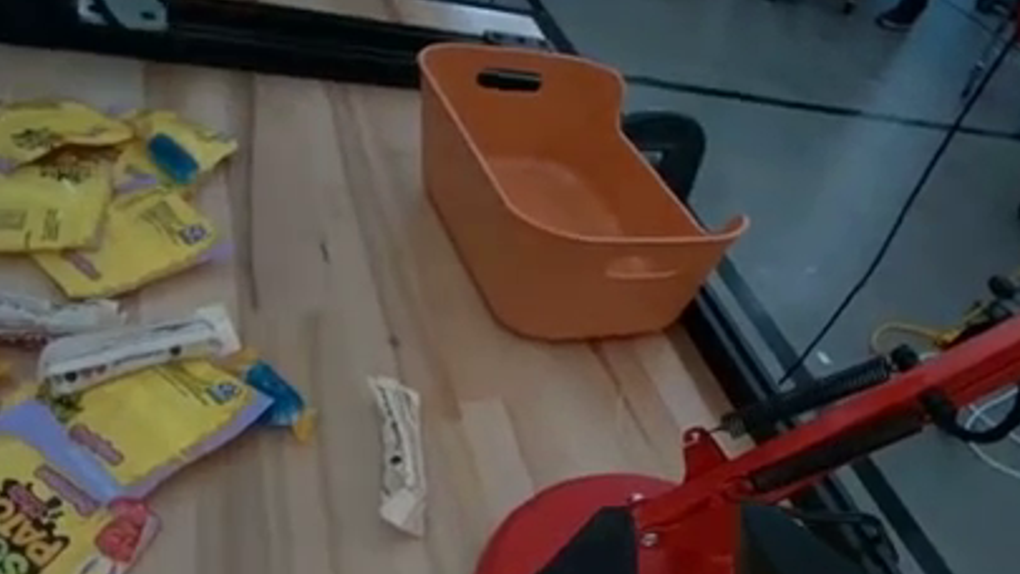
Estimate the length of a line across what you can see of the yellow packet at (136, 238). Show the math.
Actual span ≈ 7.7 cm
Edge pixels: (45, 274), (200, 214)
Span in the image = √((200 − 45)² + (274 − 214)²) = 166 px
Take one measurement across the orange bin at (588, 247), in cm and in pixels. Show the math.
Actual span ≈ 22.0 cm
Edge pixels: (428, 48), (670, 324)
Span in the image = √((670 − 428)² + (324 − 48)²) = 367 px
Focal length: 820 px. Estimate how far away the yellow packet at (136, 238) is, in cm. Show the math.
Depth = focal length × actual span ÷ span in the image = 820 × 7.7 ÷ 166 = 38.0 cm
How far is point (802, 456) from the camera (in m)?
0.275
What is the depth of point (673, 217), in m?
0.495
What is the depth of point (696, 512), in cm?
28.8
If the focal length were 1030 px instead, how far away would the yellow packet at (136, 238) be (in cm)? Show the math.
Depth = focal length × actual span ÷ span in the image = 1030 × 7.7 ÷ 166 = 47.8 cm
